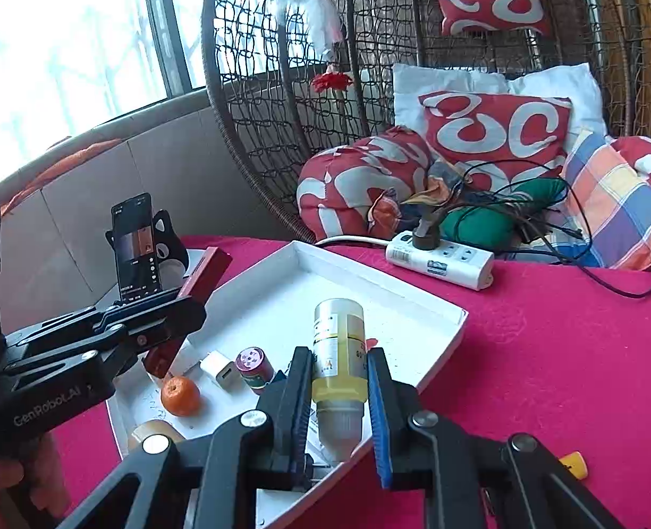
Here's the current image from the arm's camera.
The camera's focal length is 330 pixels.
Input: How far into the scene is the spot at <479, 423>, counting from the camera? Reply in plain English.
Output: The spot at <479, 423> has a depth from the camera of 217 millimeters.
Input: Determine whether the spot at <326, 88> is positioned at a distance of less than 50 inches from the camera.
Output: yes
